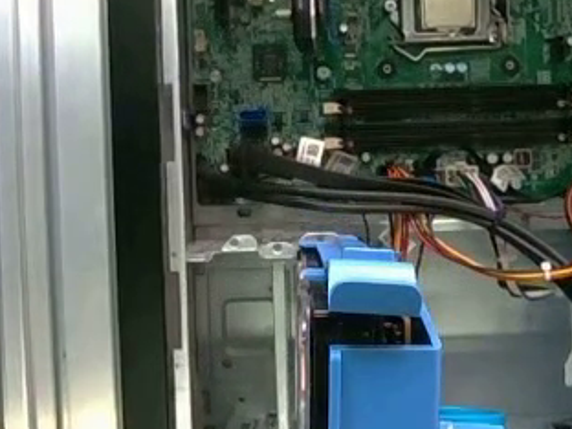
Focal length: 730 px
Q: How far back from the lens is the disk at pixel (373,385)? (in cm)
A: 12.1 cm.
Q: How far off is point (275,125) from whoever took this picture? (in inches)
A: 17.3 in.
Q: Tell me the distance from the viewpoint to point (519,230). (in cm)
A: 37.0 cm or so.
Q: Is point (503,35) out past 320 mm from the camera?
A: Yep.
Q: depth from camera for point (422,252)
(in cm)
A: About 45.5 cm.
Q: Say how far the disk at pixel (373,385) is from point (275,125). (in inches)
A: The distance is about 13.0 in.
